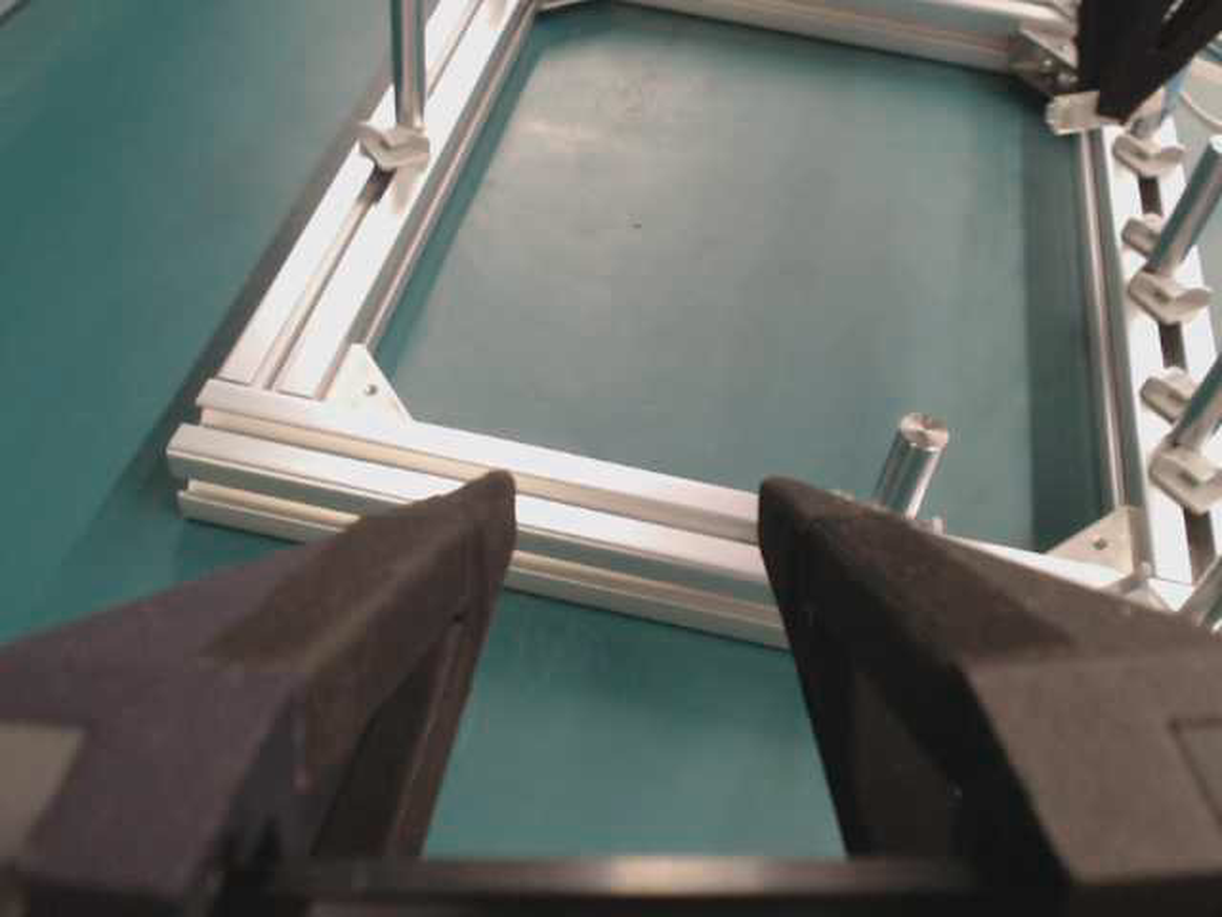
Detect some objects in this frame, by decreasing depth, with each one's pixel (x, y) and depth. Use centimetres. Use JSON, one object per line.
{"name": "metal rod", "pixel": [1146, 127], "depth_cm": 48.0}
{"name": "metal rod", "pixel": [409, 60], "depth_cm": 42.4}
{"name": "metal rod", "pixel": [1201, 195], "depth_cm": 39.8}
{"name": "metal rod", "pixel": [1201, 417], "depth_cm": 36.1}
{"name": "aluminum frame", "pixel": [298, 434], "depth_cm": 35.3}
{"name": "metal rod", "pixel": [1203, 606], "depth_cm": 32.0}
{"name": "metal rod", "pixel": [919, 442], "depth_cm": 29.4}

